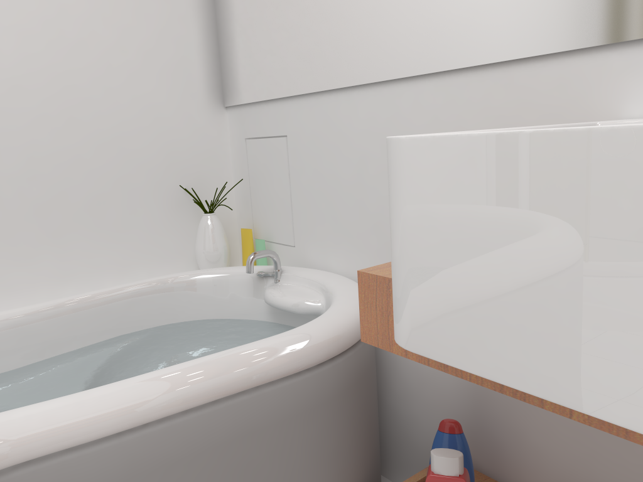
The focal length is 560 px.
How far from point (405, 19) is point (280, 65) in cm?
48

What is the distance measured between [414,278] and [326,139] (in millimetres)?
987

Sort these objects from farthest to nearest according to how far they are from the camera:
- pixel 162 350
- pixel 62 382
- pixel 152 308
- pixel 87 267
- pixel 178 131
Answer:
pixel 178 131
pixel 87 267
pixel 152 308
pixel 162 350
pixel 62 382

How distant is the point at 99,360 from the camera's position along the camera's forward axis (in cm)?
133

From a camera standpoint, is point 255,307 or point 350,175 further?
point 255,307

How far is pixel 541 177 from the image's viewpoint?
425 millimetres

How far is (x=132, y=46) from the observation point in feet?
5.44

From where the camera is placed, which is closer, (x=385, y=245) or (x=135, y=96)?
(x=385, y=245)

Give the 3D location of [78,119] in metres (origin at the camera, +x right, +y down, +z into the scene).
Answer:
(-0.69, -0.35, 1.59)

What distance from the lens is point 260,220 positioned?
182cm

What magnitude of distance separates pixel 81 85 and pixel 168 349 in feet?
2.63

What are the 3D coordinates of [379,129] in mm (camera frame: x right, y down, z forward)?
(138, -264, 1321)

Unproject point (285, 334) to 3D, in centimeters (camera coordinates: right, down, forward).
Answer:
(-7, 18, 105)

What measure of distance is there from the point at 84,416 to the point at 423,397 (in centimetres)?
81

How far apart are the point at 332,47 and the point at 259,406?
890 mm

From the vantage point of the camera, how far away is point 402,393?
4.63ft

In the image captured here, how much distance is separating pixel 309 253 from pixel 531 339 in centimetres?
119

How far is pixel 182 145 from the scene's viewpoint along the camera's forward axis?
1.79 m

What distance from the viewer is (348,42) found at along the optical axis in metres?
1.34

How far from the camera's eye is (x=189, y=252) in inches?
72.6

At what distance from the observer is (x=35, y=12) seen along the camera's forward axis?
1.49 m

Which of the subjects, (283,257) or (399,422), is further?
(283,257)

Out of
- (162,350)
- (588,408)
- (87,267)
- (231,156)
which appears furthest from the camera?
(231,156)
